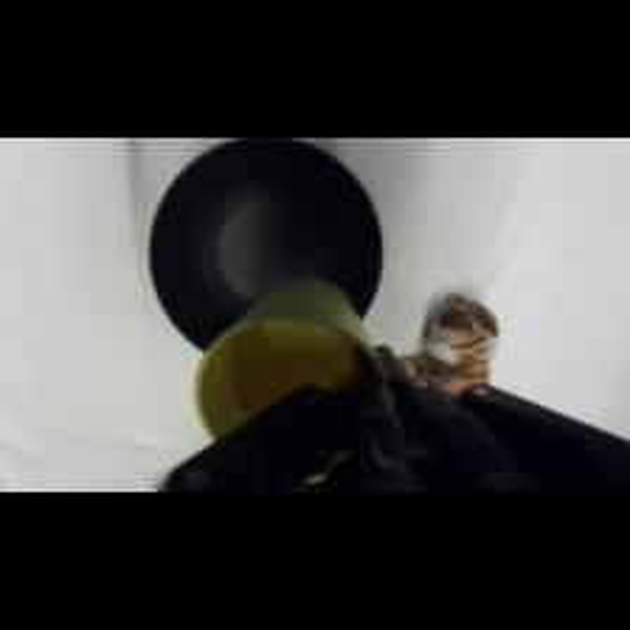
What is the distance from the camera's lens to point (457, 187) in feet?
1.04

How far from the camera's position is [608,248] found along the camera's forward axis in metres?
0.35

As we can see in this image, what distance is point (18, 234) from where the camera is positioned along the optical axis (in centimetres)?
28.9

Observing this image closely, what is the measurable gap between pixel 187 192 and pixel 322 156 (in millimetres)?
101

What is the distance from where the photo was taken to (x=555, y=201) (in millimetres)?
333

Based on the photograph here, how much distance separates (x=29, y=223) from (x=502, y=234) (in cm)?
42.8

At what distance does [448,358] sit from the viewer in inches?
12.30

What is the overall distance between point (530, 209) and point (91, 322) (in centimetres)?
43.2

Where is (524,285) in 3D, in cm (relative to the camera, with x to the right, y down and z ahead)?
(21.7, -3.5, 35.4)

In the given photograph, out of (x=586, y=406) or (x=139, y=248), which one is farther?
(x=586, y=406)

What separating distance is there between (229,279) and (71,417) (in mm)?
214

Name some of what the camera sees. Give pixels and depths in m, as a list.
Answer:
- yellow cup (282, 364): 0.202 m
- black bowl (260, 240): 0.309 m

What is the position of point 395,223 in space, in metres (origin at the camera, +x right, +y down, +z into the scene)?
(0.074, -0.090, 0.320)

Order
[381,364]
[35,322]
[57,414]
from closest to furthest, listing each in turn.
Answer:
[381,364]
[35,322]
[57,414]

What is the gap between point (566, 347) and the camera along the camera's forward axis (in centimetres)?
38.3

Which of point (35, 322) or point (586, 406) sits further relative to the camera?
point (586, 406)

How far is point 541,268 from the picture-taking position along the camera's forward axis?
351 millimetres

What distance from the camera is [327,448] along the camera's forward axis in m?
0.11
